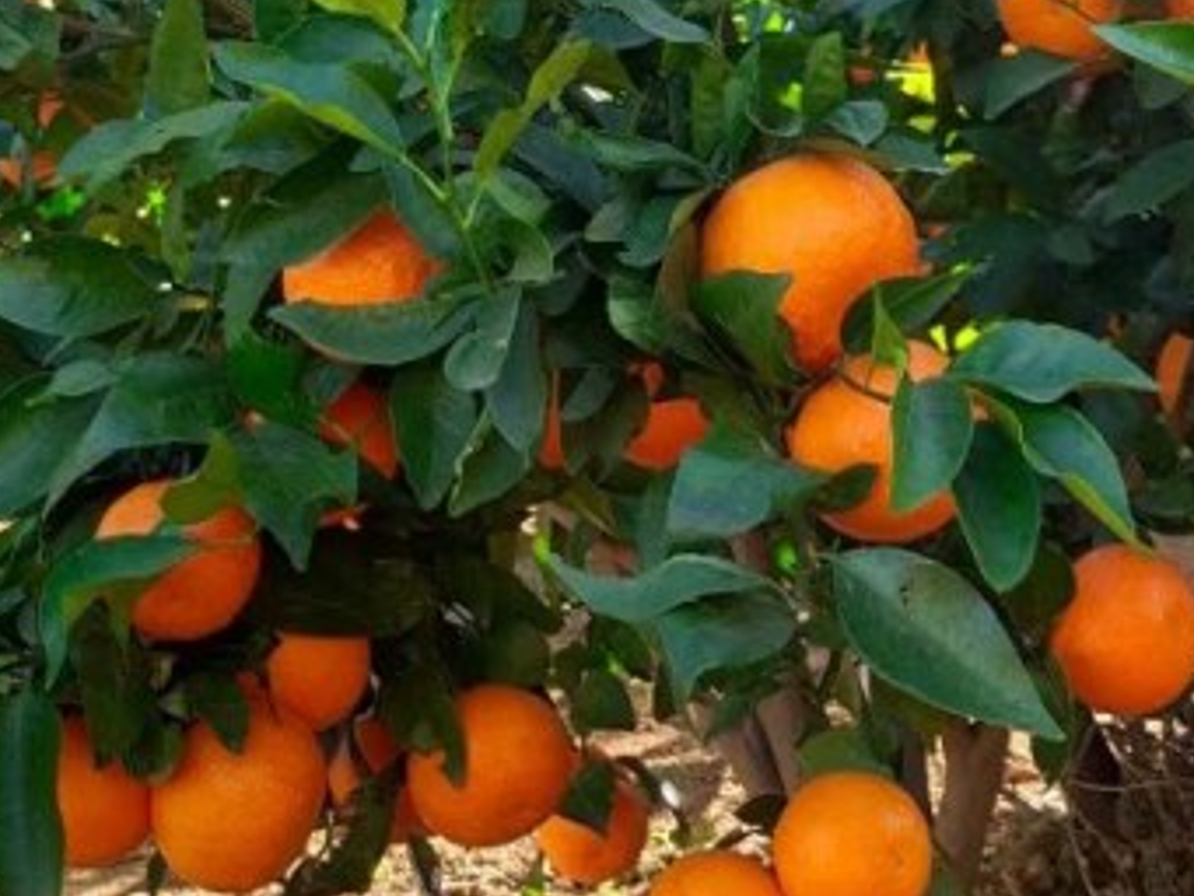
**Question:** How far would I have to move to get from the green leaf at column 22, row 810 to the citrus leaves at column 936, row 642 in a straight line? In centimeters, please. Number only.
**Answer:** 34.4

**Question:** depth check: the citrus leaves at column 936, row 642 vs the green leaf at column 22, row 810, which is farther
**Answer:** green leaf

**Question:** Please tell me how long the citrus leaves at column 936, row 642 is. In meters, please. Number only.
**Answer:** 0.083

